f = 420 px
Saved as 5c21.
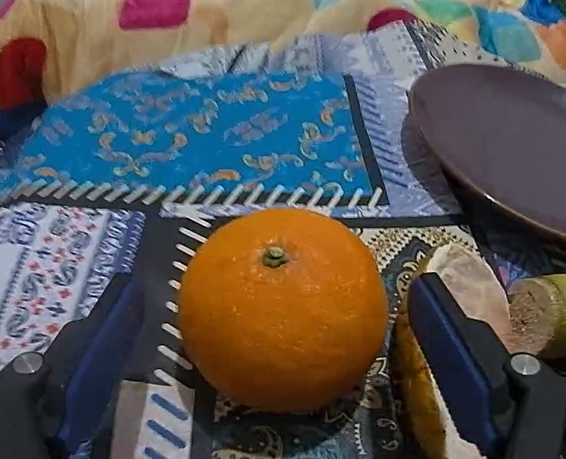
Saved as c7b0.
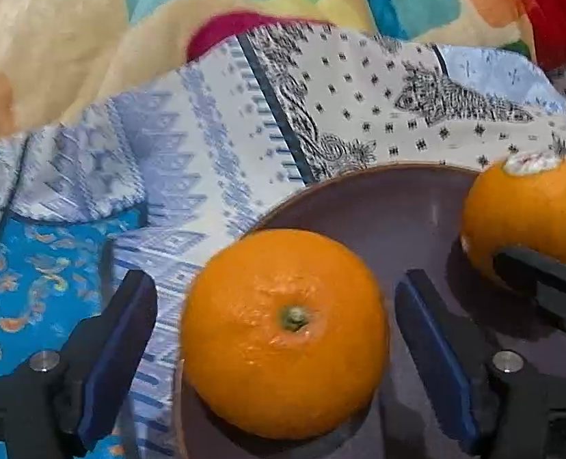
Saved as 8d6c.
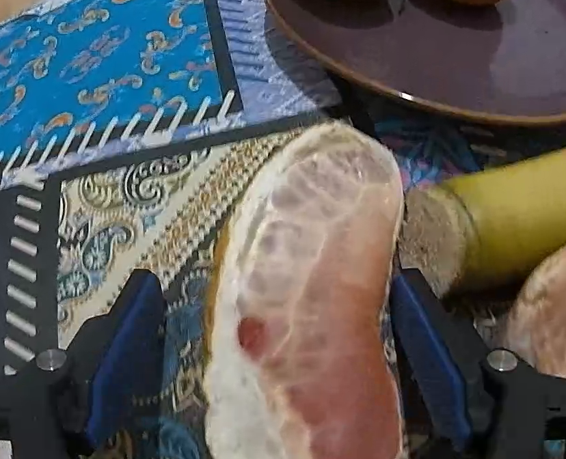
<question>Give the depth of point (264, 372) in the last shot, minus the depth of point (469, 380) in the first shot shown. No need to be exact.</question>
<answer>2 cm</answer>
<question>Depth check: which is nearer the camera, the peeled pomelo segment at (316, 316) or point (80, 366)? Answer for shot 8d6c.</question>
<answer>point (80, 366)</answer>
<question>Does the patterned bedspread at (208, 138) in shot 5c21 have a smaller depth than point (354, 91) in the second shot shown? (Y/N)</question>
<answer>Y</answer>
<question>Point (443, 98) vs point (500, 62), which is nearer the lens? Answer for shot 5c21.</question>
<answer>point (443, 98)</answer>
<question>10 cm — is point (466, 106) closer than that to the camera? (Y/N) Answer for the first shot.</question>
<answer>N</answer>
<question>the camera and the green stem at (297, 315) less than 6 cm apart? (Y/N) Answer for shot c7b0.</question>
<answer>N</answer>
